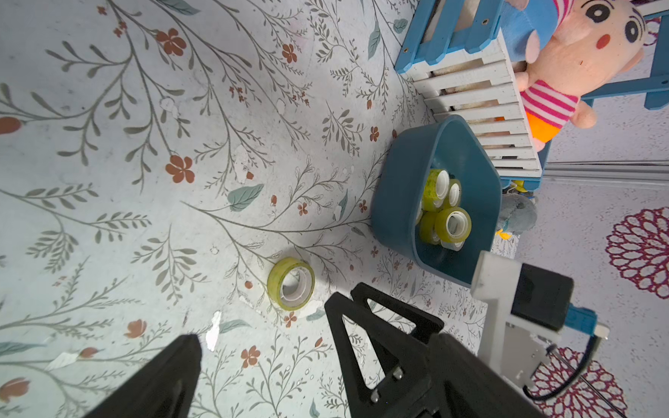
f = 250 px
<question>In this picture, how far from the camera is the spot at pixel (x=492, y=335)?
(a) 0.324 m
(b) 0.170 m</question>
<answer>(b) 0.170 m</answer>
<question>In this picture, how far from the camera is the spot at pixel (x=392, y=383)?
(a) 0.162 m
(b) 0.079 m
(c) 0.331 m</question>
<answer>(a) 0.162 m</answer>
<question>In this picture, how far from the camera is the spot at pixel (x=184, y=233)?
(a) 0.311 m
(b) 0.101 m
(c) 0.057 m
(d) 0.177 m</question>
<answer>(d) 0.177 m</answer>
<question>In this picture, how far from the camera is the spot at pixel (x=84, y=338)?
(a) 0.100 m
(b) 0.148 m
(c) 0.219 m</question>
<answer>(b) 0.148 m</answer>
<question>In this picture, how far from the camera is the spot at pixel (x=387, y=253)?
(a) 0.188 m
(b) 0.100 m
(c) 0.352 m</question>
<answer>(c) 0.352 m</answer>
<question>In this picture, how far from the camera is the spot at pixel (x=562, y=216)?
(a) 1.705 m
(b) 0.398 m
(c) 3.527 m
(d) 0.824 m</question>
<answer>(d) 0.824 m</answer>
